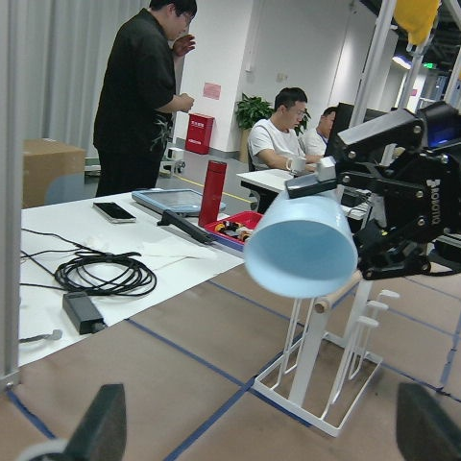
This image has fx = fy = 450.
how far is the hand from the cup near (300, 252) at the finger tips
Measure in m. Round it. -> 0.23m.
